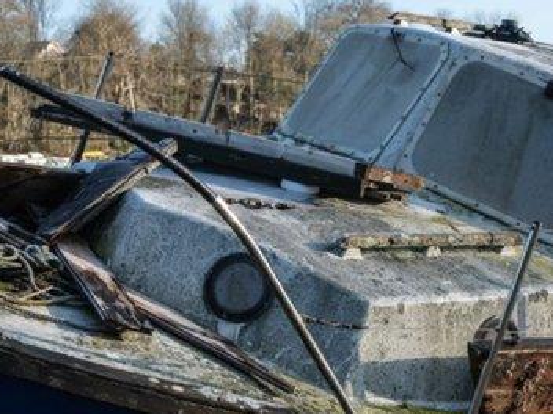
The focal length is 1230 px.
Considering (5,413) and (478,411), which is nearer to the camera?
(5,413)

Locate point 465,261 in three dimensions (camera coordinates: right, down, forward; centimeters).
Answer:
(89, 25, 576)

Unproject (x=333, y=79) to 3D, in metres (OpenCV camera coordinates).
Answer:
(0.36, -0.80, 7.77)

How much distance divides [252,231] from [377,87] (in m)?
2.14

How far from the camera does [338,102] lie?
7.54 m

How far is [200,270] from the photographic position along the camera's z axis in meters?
5.34

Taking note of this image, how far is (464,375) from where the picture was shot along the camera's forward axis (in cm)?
542

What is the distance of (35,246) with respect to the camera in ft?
17.4

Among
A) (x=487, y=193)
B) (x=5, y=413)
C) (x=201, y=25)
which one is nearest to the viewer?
(x=5, y=413)

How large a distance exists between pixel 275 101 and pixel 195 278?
5.06 m

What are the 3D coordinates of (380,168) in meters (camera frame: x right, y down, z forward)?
(0.52, -0.19, 6.10)

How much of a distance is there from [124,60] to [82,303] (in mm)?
3316

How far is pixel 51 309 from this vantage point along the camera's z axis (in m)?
4.93

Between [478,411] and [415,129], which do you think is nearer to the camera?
[478,411]

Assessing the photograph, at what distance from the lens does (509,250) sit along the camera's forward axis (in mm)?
6028

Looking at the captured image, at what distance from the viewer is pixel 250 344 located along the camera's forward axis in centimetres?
522

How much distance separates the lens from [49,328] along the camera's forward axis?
15.4 ft

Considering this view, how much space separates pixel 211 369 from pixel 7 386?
824mm

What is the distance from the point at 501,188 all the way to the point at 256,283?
6.11 feet

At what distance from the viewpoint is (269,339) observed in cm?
519

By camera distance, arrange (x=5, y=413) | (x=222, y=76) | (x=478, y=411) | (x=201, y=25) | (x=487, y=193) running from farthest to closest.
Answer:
(x=201, y=25)
(x=222, y=76)
(x=487, y=193)
(x=478, y=411)
(x=5, y=413)

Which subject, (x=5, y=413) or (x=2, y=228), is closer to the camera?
(x=5, y=413)

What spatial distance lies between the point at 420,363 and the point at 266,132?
12.3ft
